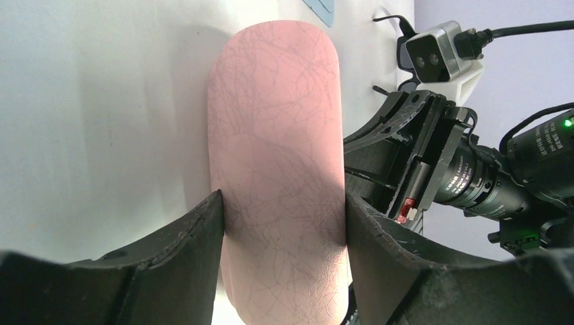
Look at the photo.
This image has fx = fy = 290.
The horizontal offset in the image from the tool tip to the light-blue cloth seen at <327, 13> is 4.4 centimeters to the right.
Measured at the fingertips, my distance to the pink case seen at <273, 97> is 5.2 centimeters.
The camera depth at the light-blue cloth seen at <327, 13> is 30.5 centimeters.
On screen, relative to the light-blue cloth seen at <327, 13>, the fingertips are lower.
